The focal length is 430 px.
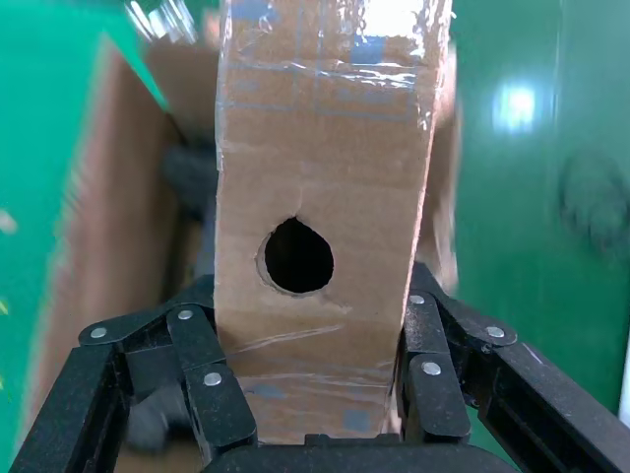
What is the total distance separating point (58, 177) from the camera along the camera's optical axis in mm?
479

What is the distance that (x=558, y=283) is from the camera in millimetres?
555

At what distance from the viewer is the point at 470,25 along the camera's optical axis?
541mm

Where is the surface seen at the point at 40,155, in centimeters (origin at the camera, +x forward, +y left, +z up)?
(47.8, 31.3, 9.3)

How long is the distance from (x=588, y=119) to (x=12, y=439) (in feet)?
2.632

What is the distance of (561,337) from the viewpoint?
0.556 meters

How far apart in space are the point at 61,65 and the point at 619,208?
70.8 cm

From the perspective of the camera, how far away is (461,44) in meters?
0.539

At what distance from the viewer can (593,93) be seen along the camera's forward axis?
0.560 m

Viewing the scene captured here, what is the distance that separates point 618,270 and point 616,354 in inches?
4.31

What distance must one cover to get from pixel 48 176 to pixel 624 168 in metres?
0.712

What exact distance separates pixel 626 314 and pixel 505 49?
1.236 feet

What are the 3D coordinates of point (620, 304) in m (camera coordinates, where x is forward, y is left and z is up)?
(0.565, -0.398, -0.088)

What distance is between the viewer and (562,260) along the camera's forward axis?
55.6 cm

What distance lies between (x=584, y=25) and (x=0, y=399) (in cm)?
84.5

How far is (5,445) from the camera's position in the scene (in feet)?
1.560

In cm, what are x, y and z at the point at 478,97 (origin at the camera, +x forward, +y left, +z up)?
(54.1, -20.4, 17.3)

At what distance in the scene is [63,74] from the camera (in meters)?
0.480
